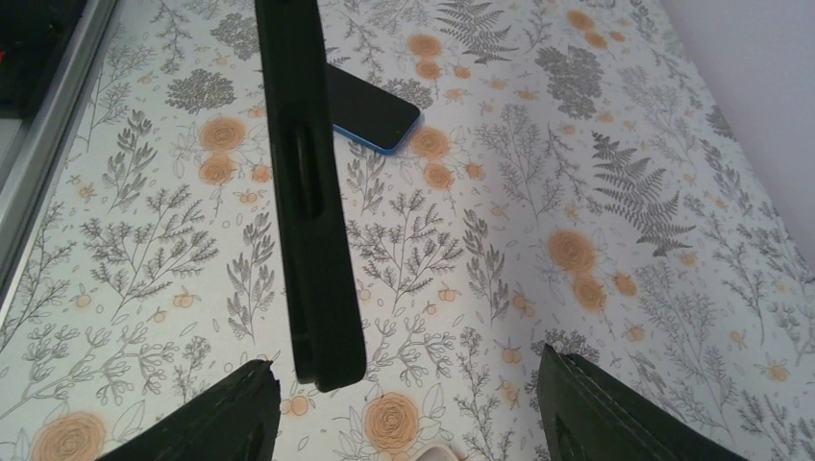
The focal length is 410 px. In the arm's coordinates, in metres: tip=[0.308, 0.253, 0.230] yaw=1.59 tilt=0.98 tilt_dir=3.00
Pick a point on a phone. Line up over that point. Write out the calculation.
Phone: pixel (375, 117)
Where the gripper would land: (350, 438)
Error right in the picture ≈ 0.001 m
Error up in the picture ≈ 0.284 m
Picture right, in the arm's axes = (cos(yaw), sin(yaw)) = (cos(1.59), sin(1.59)) = (-0.019, 1.000)
Picture up, in the arm's axes = (-sin(yaw), cos(yaw)) = (-1.000, -0.019)
Move = error right × picture right + error up × picture up = 0.001 × (-0.019, 1.000) + 0.284 × (-1.000, -0.019) = (-0.284, -0.004) m
Target = tip + move = (0.308, 0.253) + (-0.284, -0.004) = (0.024, 0.249) m
Distance to move = √((-0.284)² + (-0.004)²) = 0.284 m
Already lined up (within 0.02 m)? 0.284 ≥ 0.02, so no
